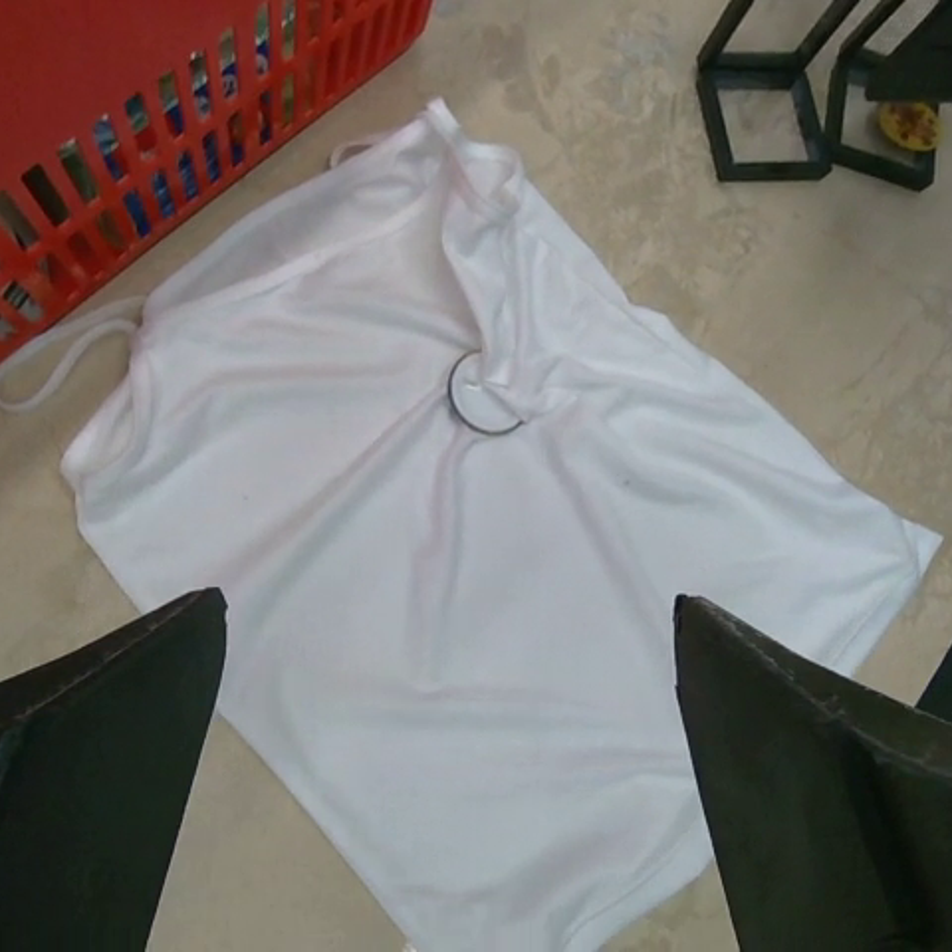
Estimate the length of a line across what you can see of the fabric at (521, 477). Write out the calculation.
Real size ~ 29.0 cm
Endpoints: (266, 759), (665, 320)
Size in the image = sqrt((665 - 266)**2 + (759 - 320)**2) = 593 px
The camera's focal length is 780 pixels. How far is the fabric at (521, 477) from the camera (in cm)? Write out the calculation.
Depth = focal length * real size / size in the image = 780 * 29.0 / 593 = 38.1 cm
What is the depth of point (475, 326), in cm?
39.3
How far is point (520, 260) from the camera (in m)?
0.402
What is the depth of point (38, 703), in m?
0.089
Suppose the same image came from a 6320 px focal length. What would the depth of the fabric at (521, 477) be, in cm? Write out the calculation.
Depth = focal length * real size / size in the image = 6320 * 29.0 / 593 = 309.1 cm
